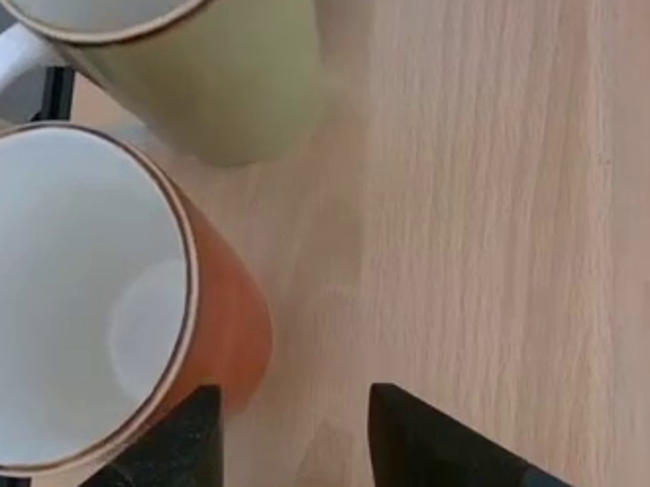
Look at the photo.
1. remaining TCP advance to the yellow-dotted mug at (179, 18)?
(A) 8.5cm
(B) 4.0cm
(A) 8.5cm
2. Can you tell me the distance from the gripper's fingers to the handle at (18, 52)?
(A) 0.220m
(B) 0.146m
(B) 0.146m
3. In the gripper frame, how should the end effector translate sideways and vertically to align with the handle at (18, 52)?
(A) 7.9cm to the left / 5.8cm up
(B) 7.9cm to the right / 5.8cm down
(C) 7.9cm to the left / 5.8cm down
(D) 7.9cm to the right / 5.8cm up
(A) 7.9cm to the left / 5.8cm up
